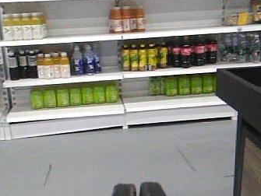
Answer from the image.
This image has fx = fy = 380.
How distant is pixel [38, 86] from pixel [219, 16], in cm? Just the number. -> 156.1
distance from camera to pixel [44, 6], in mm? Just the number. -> 2978
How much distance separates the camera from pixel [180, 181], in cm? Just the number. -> 208.1
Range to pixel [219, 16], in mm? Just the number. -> 3177
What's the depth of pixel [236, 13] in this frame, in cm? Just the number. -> 318.7
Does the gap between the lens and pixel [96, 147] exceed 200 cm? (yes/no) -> Yes
